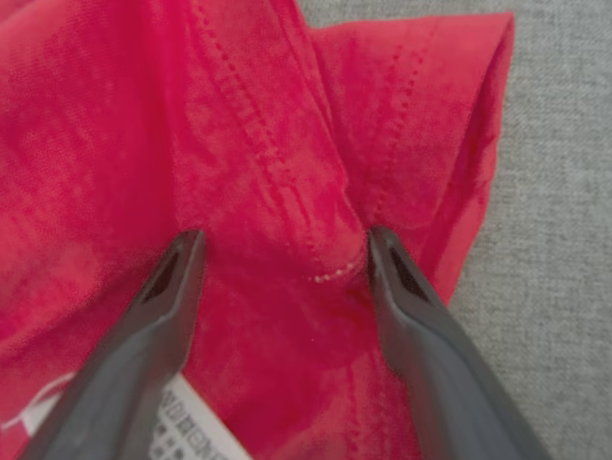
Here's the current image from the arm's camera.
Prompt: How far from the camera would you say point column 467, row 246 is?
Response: 102 mm

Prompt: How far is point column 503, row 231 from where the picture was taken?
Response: 104 mm

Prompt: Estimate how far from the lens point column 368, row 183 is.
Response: 102 mm

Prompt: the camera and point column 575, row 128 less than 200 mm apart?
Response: yes

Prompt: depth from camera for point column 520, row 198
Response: 104 mm

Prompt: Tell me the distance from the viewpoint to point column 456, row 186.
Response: 103 mm

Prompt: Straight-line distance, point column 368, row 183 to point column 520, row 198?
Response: 36 mm

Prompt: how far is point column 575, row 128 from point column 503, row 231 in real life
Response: 30 mm

